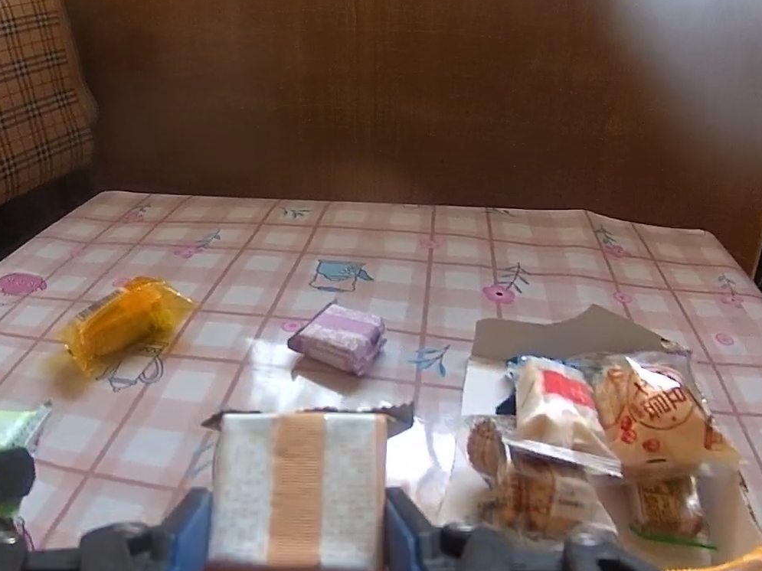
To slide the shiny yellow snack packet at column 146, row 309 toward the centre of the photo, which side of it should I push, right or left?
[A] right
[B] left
B
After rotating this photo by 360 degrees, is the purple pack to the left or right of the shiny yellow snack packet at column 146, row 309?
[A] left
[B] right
B
